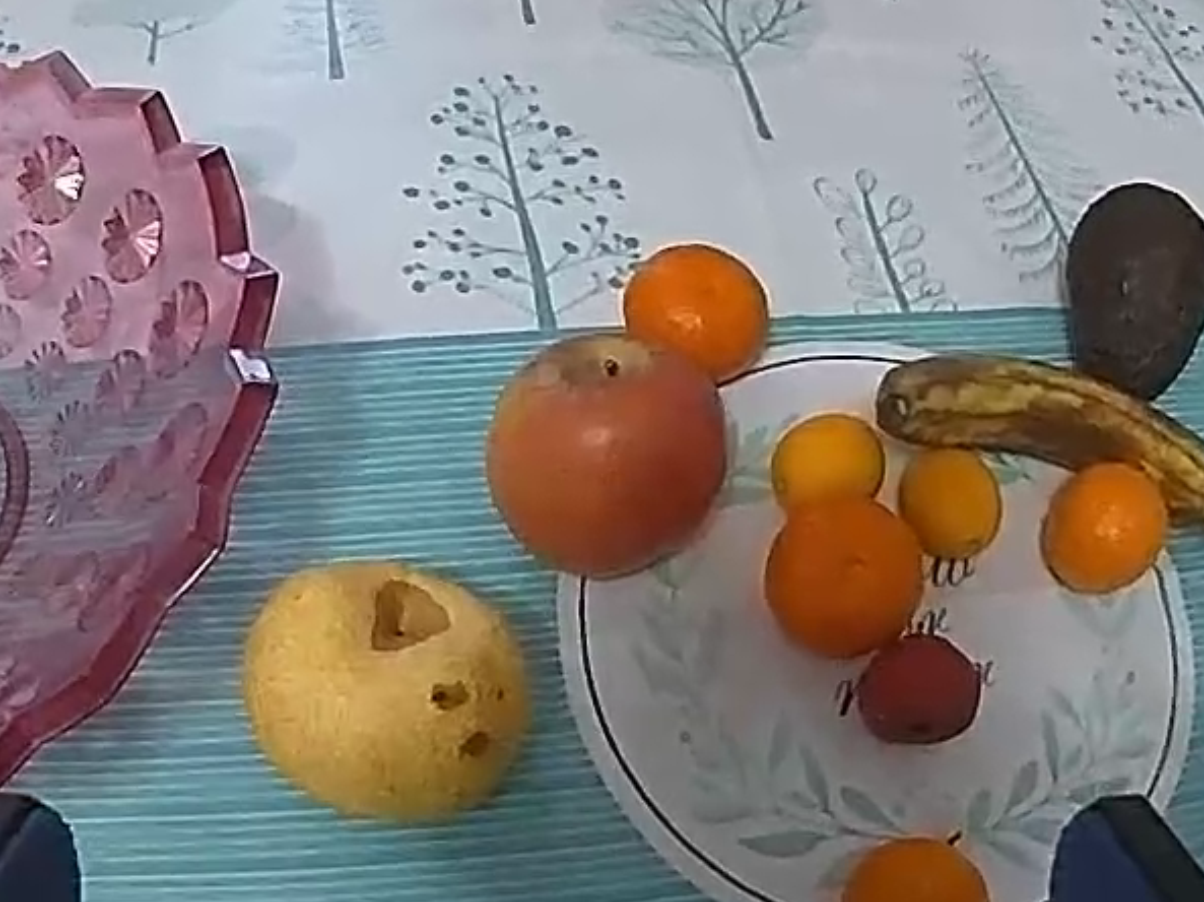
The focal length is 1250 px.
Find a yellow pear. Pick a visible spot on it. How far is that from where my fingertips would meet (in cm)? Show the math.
Where the fingertips would meet: pixel (550, 791), depth: about 13.1 cm
Yellow pear: pixel (384, 695), depth: about 28.3 cm
Forward = object depth - fingertip depth = 28.3 - 13.1 = 15.2 cm
Right of the fingertips: about -3.8 cm
Down from the fingertips: about 1.8 cm
Straight-line distance = sqrt(forward^2 + right^2 + down^2) = sqrt(15.2^2 + (-3.8)^2 + 1.8^2) = 15.8 cm
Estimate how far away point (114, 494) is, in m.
0.341
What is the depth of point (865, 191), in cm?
45.7
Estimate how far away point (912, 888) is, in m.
0.290
